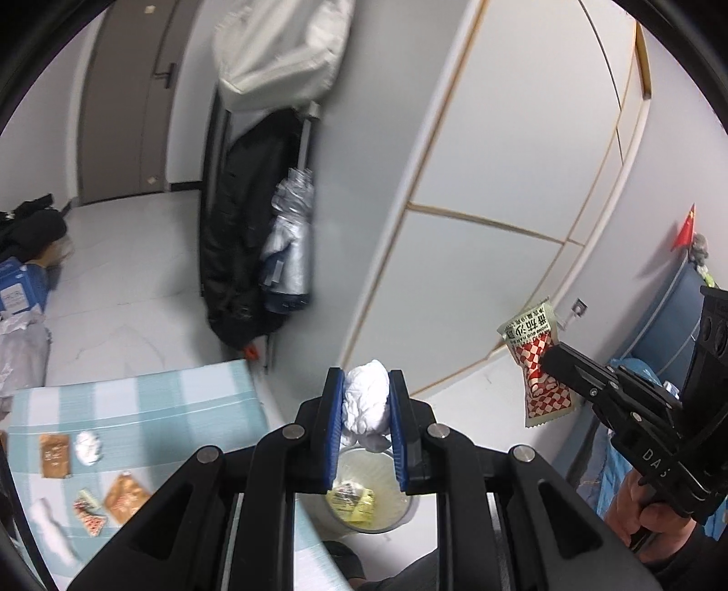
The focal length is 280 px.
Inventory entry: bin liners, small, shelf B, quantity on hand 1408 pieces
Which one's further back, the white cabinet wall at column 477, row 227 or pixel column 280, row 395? Pixel column 280, row 395
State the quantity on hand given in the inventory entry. The quantity on hand is 1408 pieces.
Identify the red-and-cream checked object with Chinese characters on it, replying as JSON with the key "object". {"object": "sauce packet"}
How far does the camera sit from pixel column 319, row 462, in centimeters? 7 cm
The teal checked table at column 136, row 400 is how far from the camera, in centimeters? 26 cm
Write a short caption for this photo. Robot gripper clearing litter from a table
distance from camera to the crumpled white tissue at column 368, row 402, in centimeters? 10 cm
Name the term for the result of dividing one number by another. The quotient
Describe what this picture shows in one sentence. A black gripper holds a crumpled white item above a small bin, beside a checked tablecloth scattered with scraps, while a second, hand-held gripper on the right grips a packet.
